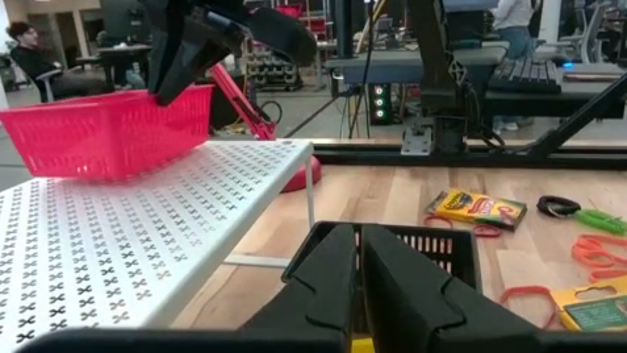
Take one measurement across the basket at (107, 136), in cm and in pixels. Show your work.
True size ≈ 15.8 cm
Edges: (17, 149), (208, 123)
Apparent size = sqrt((208 - 17)^2 + (149 - 123)^2) = 193 px
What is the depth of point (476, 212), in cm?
53.7
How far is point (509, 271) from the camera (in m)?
0.427
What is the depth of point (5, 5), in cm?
438.8
